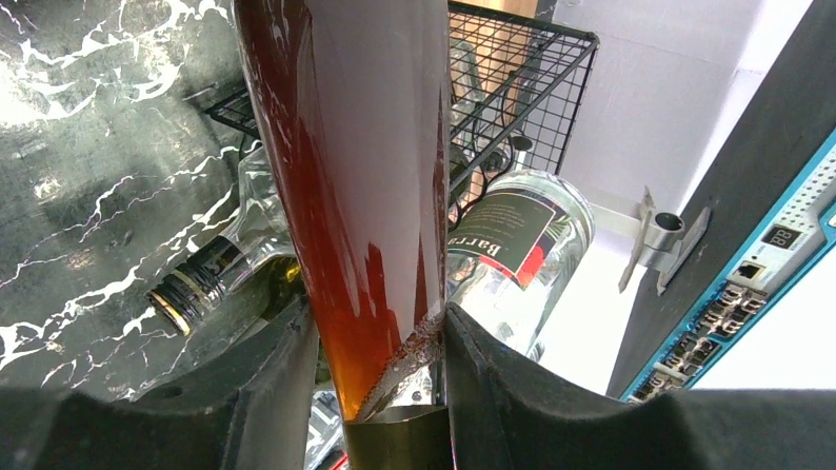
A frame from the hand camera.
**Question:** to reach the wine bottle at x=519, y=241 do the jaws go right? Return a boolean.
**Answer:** true

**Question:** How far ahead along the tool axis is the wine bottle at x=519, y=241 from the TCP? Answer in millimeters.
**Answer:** 111

